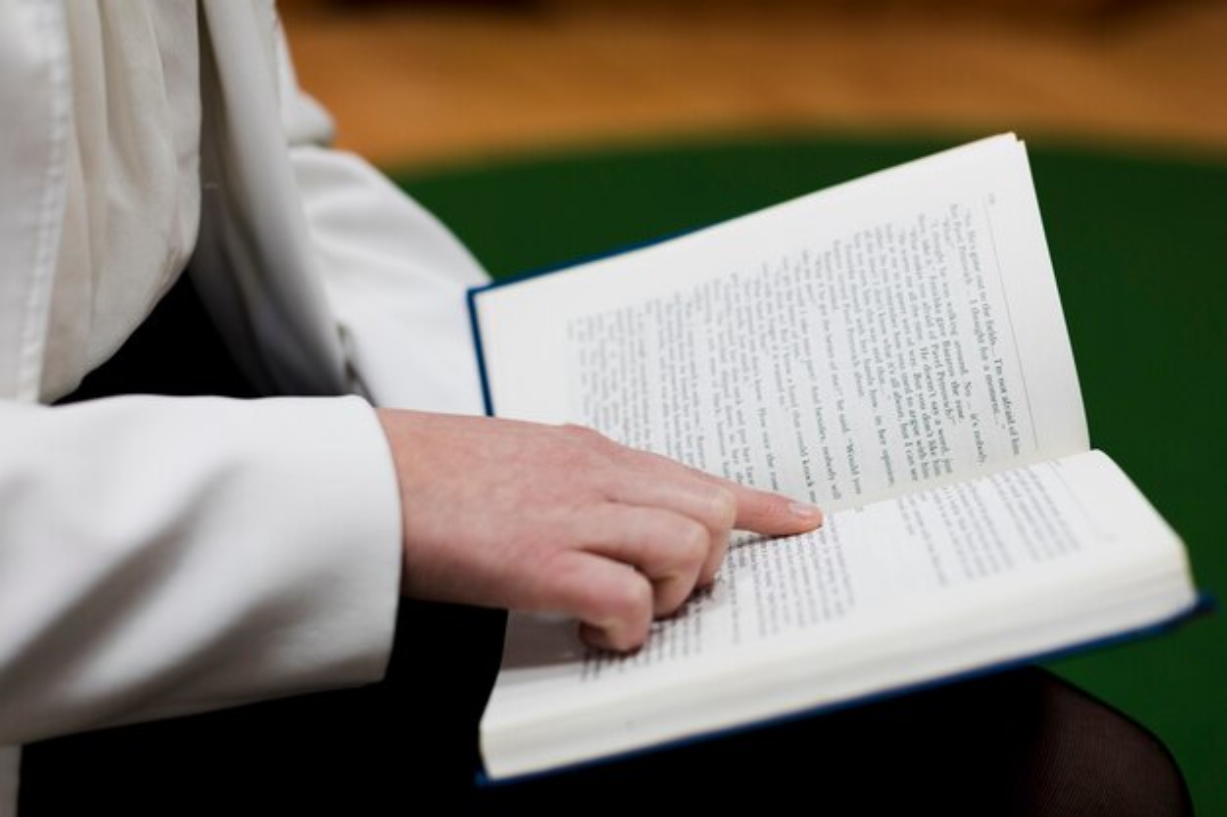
What's the camera's distance to the open book? Use centimetres.
Answer: 71.2cm
